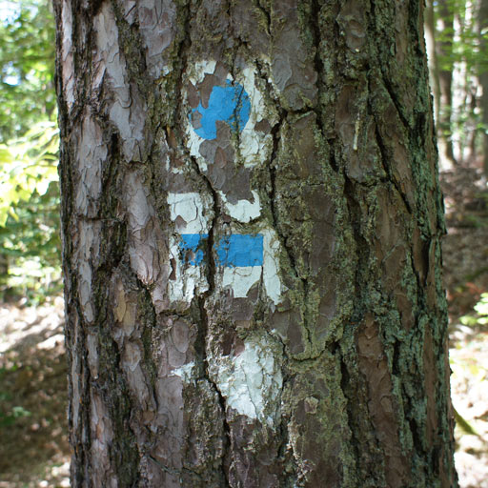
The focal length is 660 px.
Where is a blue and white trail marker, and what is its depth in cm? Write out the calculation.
Pixel: (225, 250)
Edges: (180, 248), (262, 252)
Size in pixels = √((262 - 180)² + (252 - 248)²) = 82 px
Actual size ≈ 8.0 cm
Depth = focal length · actual size / size in pixels = 660 · 8.0 / 82 = 64.4 cm
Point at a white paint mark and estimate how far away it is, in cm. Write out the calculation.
Pixel: (249, 134)
Edges: (213, 61), (253, 166)
Size in pixels = √((253 - 213)² + (166 - 61)²) = 112 px
Actual size ≈ 10.8 cm
Depth = focal length · actual size / size in pixels = 660 · 10.8 / 112 = 63.6 cm
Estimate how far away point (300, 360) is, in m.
0.645
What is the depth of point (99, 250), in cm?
68.8
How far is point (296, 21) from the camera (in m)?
0.633
